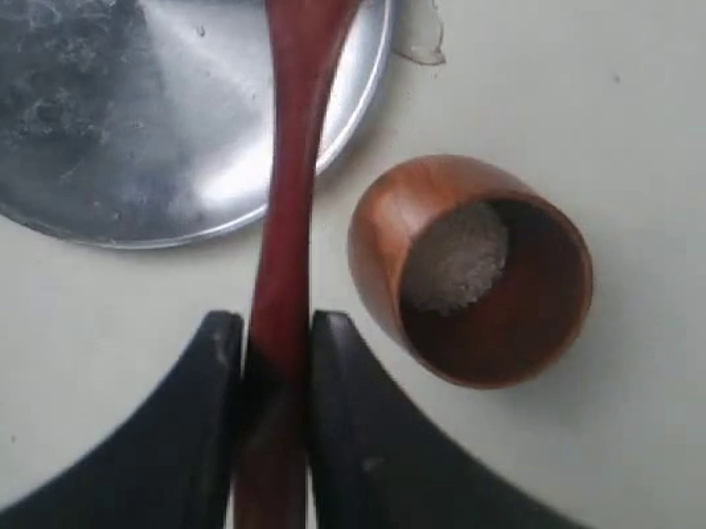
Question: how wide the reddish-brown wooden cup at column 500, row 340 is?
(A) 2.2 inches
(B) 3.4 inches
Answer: B

